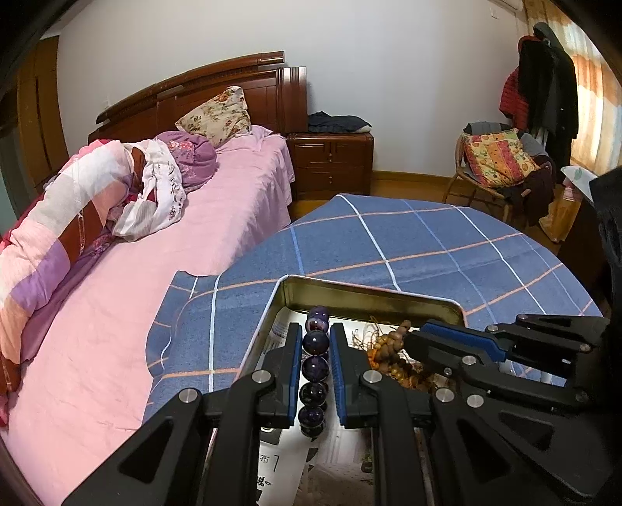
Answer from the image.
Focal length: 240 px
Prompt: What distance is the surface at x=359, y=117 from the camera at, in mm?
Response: Around 1532 mm.

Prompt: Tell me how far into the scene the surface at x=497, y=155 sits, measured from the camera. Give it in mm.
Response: Approximately 918 mm.

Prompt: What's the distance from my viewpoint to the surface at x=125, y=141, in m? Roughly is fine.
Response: I'd estimate 1.28 m.

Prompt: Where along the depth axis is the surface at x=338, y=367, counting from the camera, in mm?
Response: Estimated at 86 mm.

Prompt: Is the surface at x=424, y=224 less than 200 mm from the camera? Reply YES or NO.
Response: NO.

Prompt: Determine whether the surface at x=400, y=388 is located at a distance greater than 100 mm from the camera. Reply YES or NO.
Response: NO.

